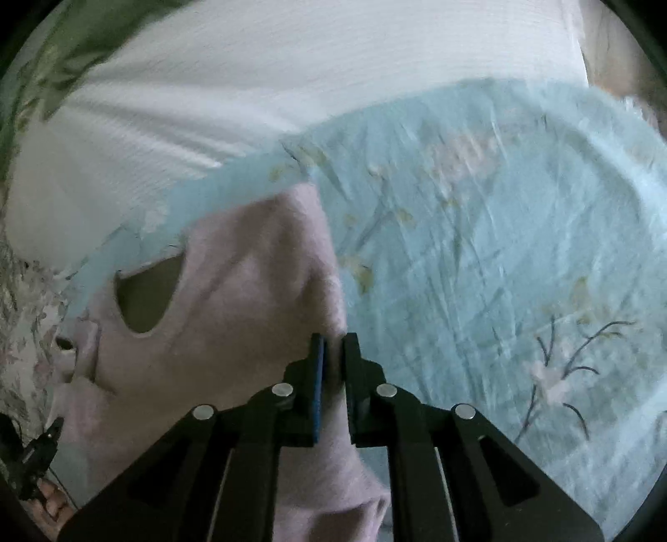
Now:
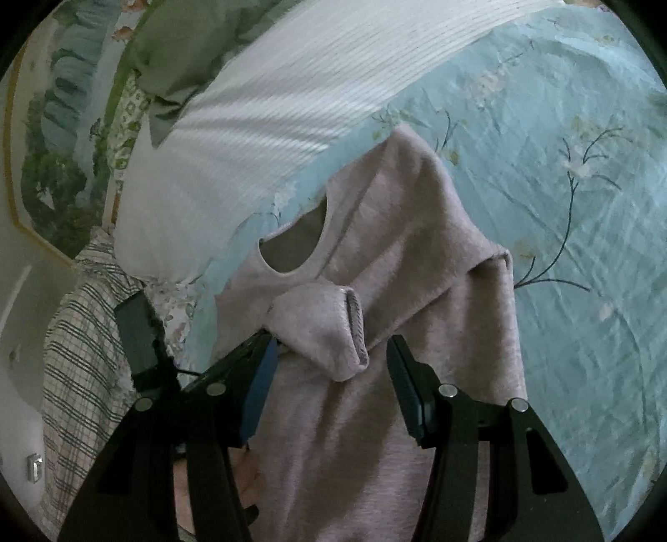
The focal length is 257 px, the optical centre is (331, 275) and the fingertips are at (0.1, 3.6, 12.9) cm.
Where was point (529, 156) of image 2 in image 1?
[489, 331]
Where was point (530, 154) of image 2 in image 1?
[492, 326]
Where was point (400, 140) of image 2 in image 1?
[290, 217]
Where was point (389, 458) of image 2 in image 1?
out of view
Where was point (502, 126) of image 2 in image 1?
[467, 250]
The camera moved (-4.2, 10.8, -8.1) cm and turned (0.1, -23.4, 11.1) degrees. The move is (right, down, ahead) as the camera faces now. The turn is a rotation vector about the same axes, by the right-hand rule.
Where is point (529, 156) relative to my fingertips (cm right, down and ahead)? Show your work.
Match in image 1: (489, 331)
Lens distortion: too large to triangulate
Estimated depth ≈ 15.0 cm
Right of the camera ≈ 16.6 cm
Down from the camera ≈ -9.9 cm
Offset = (right, down, depth) - fingertips = (16.6, -9.9, 15.0) - (0.1, 3.6, 12.9) = (16.5, -13.5, 2.1) cm
Between the fingers? no
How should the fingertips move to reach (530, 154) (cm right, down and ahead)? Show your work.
Match in image 1: (492, 326)
Lens distortion: too large to triangulate
Estimated depth ≈ 15.0 cm
Right of the camera ≈ 16.8 cm
Down from the camera ≈ -10.2 cm
Offset = (right, down, depth) - fingertips = (16.8, -10.2, 15.0) - (0.1, 3.6, 12.9) = (16.7, -13.8, 2.1) cm
Between the fingers? no
